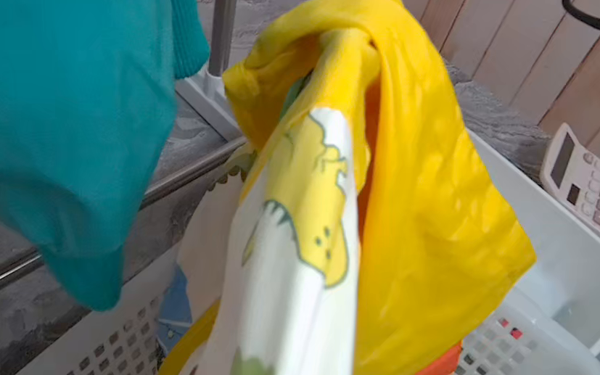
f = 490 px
> Tell me how far into the scene point (533, 197) sits, measured from the camera. I need it in cm. Return JSON.
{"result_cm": 51.0}
> Estimate depth: point (1, 314). I need it in cm. Return JSON.
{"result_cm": 36.3}
> how far is it point (556, 54) to point (146, 330)
I need it in cm. Return JSON.
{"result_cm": 65.6}
> Which is farther out, point (504, 336) or point (556, 54)? Return JSON.
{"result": "point (556, 54)"}
